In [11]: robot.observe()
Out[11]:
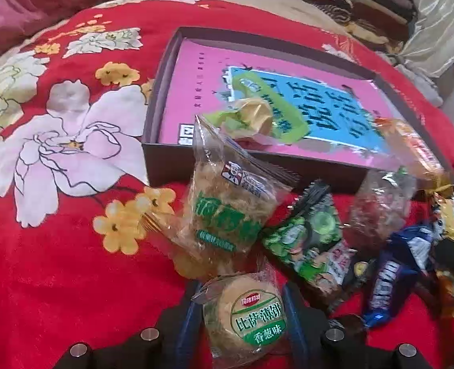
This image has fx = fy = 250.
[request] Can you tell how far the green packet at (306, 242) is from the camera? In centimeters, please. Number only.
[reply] 12.0
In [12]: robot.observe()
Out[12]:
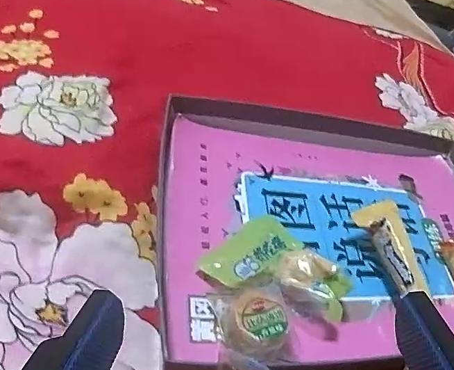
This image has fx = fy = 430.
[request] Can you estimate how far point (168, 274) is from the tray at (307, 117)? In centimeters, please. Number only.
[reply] 19.9
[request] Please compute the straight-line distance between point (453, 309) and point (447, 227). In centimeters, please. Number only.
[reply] 9.0
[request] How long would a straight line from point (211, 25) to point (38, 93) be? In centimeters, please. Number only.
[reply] 26.9
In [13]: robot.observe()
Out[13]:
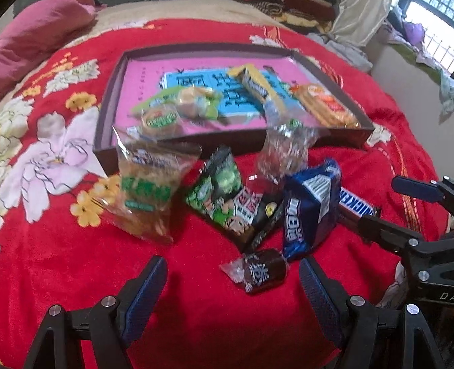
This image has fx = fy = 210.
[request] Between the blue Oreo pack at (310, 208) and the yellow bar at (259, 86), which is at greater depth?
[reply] yellow bar
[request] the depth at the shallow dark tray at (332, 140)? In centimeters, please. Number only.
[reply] 19.9
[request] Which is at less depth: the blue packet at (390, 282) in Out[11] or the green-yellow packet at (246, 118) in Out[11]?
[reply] blue packet
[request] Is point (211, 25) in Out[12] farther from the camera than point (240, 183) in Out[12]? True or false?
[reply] True
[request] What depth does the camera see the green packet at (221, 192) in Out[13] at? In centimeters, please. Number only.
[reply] 13.8
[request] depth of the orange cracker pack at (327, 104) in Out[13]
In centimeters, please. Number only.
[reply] 22.0
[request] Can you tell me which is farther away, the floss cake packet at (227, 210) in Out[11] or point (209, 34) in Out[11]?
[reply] point (209, 34) in Out[11]
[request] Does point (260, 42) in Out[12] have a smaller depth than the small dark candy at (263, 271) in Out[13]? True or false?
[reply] False
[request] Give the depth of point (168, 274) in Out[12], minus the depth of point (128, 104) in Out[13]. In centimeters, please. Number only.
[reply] 5.4
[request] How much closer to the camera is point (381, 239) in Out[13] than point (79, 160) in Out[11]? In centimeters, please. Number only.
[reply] 2.0
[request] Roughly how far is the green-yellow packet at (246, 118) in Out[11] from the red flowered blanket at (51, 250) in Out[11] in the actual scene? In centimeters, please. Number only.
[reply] 14.1
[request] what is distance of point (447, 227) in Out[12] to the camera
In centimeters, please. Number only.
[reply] 35.2
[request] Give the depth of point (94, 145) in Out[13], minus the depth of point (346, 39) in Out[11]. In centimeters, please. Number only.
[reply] -40.1
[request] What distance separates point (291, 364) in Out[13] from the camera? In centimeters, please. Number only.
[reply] 10.2
